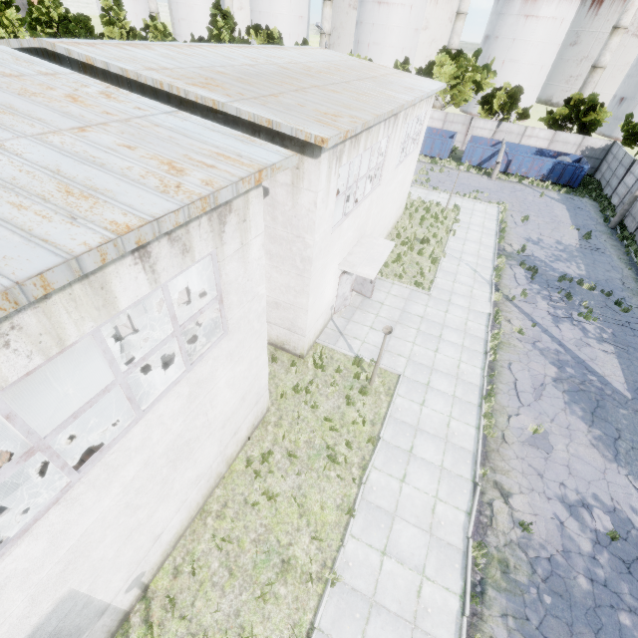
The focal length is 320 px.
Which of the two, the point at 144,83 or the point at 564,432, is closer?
the point at 144,83

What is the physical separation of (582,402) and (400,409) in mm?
7445

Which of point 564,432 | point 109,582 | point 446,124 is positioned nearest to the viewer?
point 109,582

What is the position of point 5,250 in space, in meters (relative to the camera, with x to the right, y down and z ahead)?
(-2.76, -0.60, 2.80)

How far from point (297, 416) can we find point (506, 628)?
7.27 m

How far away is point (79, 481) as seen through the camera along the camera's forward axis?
4.45 m

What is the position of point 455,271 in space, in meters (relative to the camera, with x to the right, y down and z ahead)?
(8.04, -2.80, 18.84)

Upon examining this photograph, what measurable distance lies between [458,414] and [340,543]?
239 inches

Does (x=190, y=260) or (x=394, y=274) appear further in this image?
(x=394, y=274)

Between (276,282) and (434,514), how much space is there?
848cm

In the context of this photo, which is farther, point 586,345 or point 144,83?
point 586,345

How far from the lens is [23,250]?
112 inches

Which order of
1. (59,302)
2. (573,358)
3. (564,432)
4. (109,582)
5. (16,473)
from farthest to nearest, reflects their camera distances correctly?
(573,358)
(564,432)
(16,473)
(109,582)
(59,302)

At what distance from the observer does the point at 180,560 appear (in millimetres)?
7777

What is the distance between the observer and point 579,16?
76375mm

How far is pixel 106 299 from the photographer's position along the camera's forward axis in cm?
379

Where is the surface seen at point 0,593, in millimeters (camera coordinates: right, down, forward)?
(-3867, 3334, 3873)

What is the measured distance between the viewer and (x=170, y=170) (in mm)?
4465

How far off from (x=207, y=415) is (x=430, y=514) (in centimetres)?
684

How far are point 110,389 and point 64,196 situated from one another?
2.48m

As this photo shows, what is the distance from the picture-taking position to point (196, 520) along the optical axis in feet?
27.6

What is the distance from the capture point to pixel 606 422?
1188cm

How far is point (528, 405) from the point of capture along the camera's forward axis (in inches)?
478
